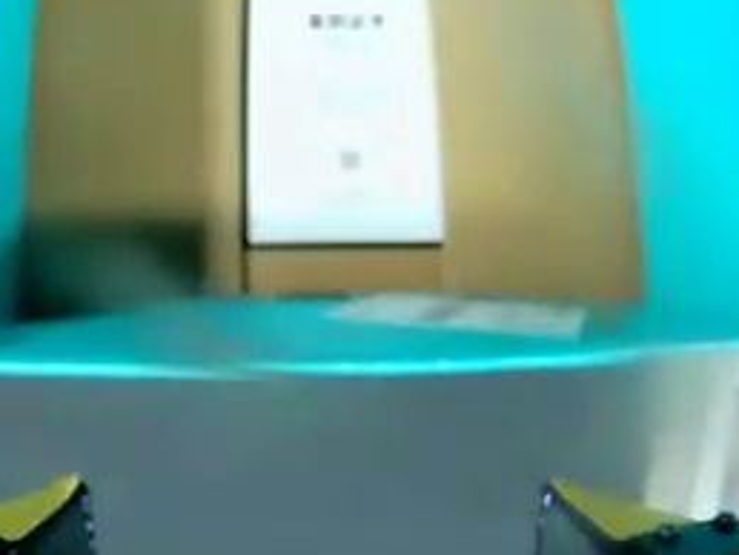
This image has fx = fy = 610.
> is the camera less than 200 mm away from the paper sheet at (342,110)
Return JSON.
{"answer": false}
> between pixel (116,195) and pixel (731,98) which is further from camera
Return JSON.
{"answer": "pixel (116,195)"}
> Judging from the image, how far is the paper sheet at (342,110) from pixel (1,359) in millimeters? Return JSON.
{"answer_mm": 234}
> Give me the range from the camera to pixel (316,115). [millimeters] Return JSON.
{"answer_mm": 346}
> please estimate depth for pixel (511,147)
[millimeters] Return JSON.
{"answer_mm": 356}
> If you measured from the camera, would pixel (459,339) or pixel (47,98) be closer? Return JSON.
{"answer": "pixel (459,339)"}
